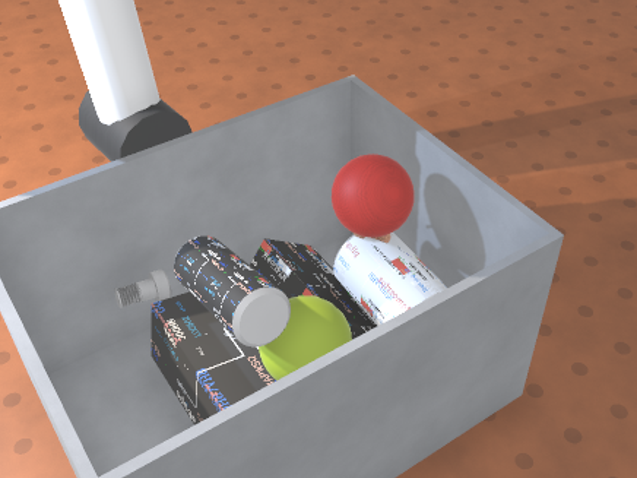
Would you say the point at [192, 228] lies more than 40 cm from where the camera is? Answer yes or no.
yes
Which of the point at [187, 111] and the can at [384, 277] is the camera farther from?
the point at [187, 111]
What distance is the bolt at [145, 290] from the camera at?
75.1 cm
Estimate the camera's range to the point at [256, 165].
79.0 cm
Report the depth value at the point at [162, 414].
76.0 cm
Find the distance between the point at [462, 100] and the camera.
116.0 cm
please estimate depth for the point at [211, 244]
70.1 cm
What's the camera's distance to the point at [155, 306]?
75.1 cm
